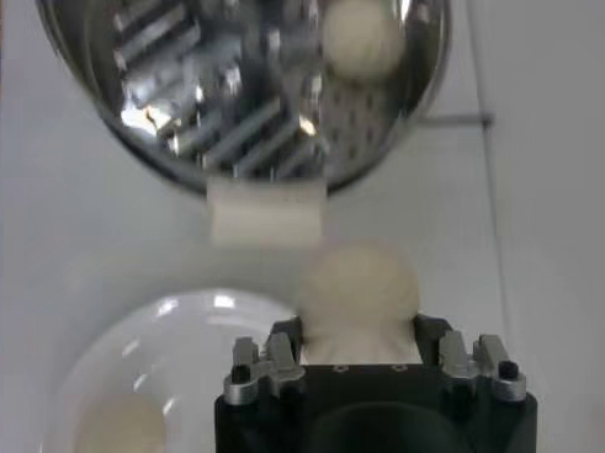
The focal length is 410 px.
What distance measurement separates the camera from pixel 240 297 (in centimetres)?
45.0

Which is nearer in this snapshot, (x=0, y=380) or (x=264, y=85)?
(x=264, y=85)

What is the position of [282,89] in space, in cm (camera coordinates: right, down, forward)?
(-1.7, -12.2, 36.7)

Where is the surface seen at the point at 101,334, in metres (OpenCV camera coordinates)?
(-0.215, 0.116, 0.455)

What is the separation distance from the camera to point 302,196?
0.295 metres

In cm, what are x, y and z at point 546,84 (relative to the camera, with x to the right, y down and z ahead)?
(26.9, -15.7, 42.4)

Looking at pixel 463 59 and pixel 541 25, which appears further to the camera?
pixel 463 59

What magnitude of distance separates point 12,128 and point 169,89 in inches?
9.65

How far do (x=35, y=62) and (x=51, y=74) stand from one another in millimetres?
22

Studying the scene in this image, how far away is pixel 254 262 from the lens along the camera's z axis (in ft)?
1.591

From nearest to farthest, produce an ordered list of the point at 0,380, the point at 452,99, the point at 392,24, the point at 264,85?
the point at 392,24, the point at 264,85, the point at 0,380, the point at 452,99

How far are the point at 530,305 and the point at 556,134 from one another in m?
0.201

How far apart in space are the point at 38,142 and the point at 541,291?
1.952ft

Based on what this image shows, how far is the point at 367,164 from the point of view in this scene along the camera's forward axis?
29.1 cm

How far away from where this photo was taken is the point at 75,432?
418mm

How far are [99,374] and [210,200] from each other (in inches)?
10.17

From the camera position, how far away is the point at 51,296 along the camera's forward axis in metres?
0.457

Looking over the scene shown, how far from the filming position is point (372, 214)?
0.509m

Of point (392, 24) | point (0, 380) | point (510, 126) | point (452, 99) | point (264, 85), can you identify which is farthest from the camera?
point (452, 99)

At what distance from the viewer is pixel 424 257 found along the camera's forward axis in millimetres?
507

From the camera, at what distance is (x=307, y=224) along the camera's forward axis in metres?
0.297

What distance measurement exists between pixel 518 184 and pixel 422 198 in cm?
11.9

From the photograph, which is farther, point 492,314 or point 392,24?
point 492,314
